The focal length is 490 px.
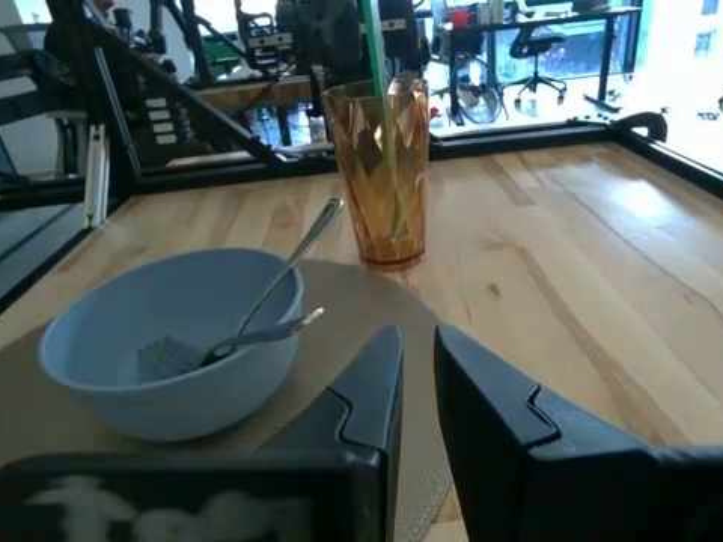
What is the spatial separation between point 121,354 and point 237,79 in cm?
164.1

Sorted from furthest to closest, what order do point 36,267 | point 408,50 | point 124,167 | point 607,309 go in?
point 124,167 > point 36,267 > point 408,50 > point 607,309

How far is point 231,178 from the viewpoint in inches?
29.11

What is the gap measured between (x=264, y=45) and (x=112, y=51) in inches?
9.62

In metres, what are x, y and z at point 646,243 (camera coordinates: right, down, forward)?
(0.262, -0.025, 0.438)

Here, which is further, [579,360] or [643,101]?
[643,101]

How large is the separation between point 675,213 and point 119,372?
520 mm

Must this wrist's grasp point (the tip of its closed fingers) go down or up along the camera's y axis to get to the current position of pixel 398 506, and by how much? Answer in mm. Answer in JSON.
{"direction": "down", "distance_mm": 97}

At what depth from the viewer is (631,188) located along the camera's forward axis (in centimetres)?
55.0

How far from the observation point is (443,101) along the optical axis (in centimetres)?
381.1

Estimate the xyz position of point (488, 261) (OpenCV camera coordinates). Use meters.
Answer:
(0.117, -0.009, 0.445)

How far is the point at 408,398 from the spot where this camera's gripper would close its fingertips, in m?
0.207

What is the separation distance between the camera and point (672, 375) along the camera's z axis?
0.293 metres

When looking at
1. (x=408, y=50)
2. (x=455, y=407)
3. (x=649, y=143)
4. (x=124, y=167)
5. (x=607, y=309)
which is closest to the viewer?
(x=455, y=407)

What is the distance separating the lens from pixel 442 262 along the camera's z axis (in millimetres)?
453

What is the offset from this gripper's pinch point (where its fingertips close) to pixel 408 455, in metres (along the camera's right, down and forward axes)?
(0.011, 0.082, 0.158)

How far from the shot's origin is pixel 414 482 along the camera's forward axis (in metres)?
0.251

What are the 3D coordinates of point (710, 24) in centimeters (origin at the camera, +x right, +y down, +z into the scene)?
(283.0, -199.7, 382.3)

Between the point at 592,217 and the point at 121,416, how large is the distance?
1.498 feet

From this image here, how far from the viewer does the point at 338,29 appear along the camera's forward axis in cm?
49.3

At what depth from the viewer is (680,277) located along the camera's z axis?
382mm

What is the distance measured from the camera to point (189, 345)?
1.173 ft

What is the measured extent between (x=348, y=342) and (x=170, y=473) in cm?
33.2

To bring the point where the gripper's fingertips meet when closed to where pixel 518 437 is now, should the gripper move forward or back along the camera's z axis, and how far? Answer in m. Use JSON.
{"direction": "back", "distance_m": 0.047}

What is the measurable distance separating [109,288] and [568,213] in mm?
437

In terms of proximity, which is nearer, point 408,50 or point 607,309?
point 607,309

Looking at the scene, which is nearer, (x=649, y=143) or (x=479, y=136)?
(x=649, y=143)
